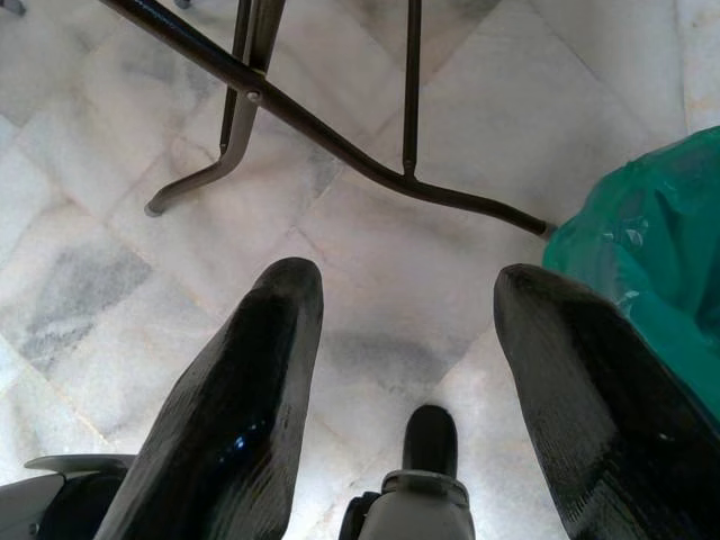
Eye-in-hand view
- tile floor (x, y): (371, 235)
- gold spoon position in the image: Can't see any gold spoon.
